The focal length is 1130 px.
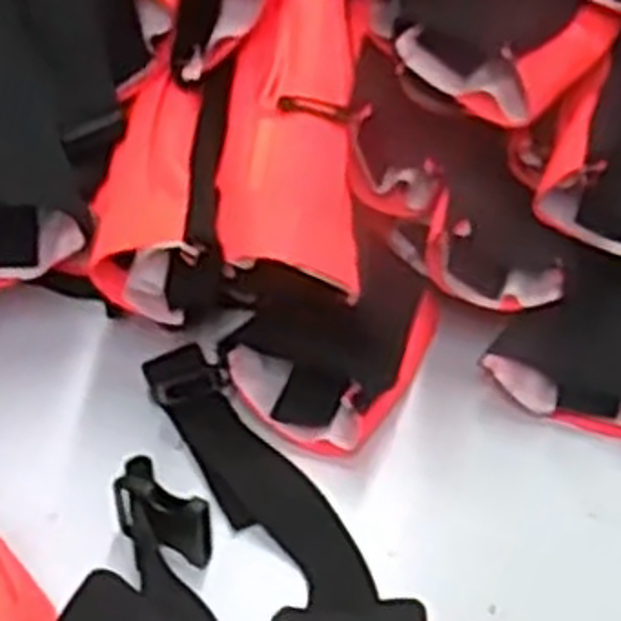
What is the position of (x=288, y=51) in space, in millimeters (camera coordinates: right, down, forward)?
(-14, -155, 717)

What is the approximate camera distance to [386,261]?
28.95 inches

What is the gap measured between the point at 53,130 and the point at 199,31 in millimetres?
105

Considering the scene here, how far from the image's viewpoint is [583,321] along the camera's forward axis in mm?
695

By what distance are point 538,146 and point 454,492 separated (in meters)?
0.212

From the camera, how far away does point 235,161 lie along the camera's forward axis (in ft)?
2.220

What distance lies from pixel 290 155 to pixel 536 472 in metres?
0.235

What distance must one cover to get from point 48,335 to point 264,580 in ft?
0.776

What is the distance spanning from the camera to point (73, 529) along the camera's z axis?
0.625m

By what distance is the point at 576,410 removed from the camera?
0.688 metres

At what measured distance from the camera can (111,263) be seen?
0.642 m

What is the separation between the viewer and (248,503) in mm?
631

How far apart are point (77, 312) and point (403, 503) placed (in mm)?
258

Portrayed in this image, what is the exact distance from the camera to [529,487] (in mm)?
662

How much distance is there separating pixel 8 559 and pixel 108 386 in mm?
168

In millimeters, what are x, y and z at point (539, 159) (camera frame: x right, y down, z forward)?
(136, -88, 693)

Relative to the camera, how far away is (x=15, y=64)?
0.698 meters

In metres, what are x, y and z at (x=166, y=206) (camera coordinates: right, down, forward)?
(-0.079, -0.056, 0.632)
